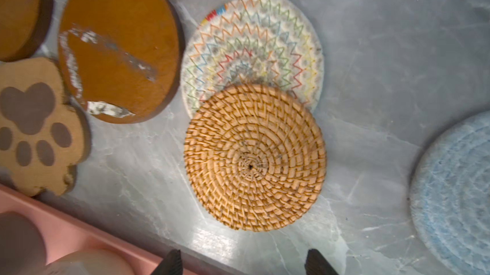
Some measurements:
How far is the grey-blue coaster @ (470, 181) from where the picture was taken? Answer in a sentence.
It's roughly 0.123 m from the lens.

Tell me the distance from the viewpoint to the tan rattan coaster @ (256, 153). Tell me briefly.
Approximately 0.143 m.

Please determine how far apart the tan rattan coaster @ (256, 153) and the grey-blue coaster @ (470, 181) are. Tell me briefly.
Close to 0.138 m.

For a 0.2 m opening, is the tan rattan coaster @ (256, 153) narrow enough? (Y/N)
Y

